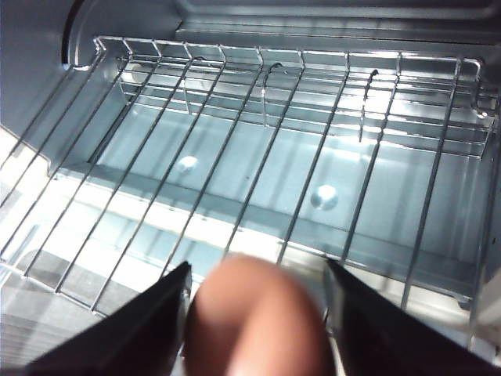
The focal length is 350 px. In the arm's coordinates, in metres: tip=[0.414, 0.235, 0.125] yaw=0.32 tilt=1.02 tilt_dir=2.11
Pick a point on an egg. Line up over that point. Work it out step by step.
Egg: at (254, 314)
Spot straight below the gripper: (259, 271)
Gap right in the image ≈ 0.008 m
Gap up in the image ≈ -0.023 m
Image right, in the arm's axes = (cos(yaw), sin(yaw)) = (cos(0.32), sin(0.32)) = (0.949, 0.315)
Image up, in the arm's axes = (-sin(yaw), cos(yaw)) = (-0.315, 0.949)
Move = gap right × image right + gap up × image up = 0.008 × (0.949, 0.315) + (-0.023) × (-0.315, 0.949) = (0.015, -0.019) m
New position = tip + move = (0.414, 0.235) + (0.015, -0.019) = (0.429, 0.216) m
Length of the move = √(0.015² + (-0.019)²) = 0.024 m
Lined up before moving (within 0.02 m)? 0.024 ≥ 0.02, so no
